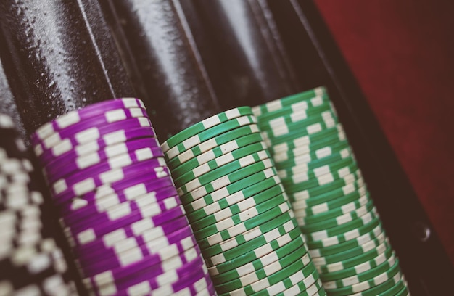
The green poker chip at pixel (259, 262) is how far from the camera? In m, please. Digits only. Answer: 0.191
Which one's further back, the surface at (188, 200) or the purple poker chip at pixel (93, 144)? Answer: surface at (188, 200)
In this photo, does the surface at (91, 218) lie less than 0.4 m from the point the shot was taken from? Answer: yes
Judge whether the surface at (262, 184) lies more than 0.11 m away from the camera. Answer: yes
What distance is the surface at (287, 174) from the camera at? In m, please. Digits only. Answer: 0.225
